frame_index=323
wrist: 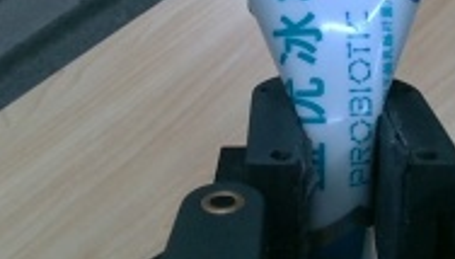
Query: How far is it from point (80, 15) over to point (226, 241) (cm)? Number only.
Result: 150.1
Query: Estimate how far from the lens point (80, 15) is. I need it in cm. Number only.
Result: 147.3
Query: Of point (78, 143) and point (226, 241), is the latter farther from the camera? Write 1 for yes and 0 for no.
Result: 0
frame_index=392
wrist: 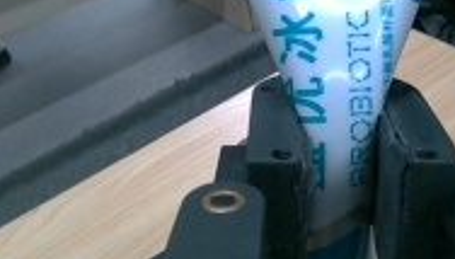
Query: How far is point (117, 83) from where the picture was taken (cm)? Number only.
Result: 170.5
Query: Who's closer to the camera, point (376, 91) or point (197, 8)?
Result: point (376, 91)
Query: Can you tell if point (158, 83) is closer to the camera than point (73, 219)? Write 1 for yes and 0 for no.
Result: 0
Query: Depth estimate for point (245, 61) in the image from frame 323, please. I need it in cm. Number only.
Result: 43.0
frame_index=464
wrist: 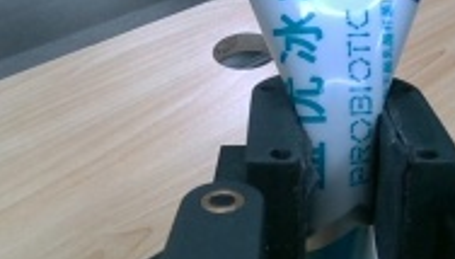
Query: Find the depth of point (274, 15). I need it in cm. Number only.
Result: 8.1
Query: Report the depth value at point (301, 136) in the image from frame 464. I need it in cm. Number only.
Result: 8.3
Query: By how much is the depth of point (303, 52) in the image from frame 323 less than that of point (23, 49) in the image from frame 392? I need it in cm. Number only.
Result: 187.8
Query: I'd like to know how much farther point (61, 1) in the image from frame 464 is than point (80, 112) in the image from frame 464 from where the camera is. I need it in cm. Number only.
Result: 141.4
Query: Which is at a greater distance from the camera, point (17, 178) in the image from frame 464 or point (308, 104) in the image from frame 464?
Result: point (17, 178) in the image from frame 464
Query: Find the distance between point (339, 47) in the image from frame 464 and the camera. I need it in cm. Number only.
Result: 8.0
